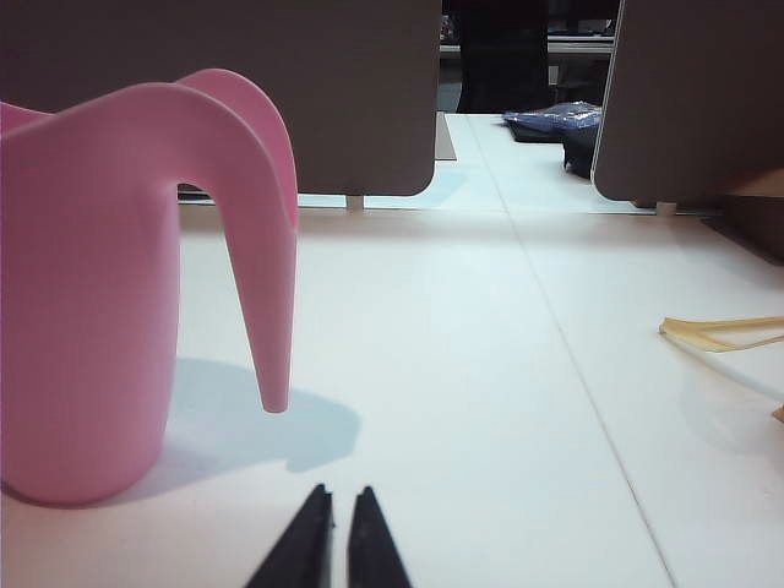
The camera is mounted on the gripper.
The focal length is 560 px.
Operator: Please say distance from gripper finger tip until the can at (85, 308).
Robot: Distance is 19.9 centimeters.
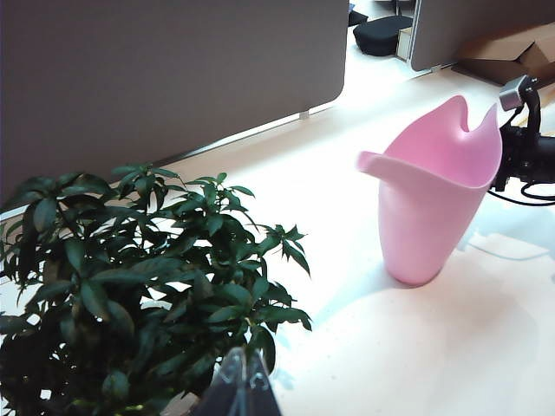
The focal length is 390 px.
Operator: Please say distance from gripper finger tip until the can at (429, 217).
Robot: Distance is 37.9 centimeters.
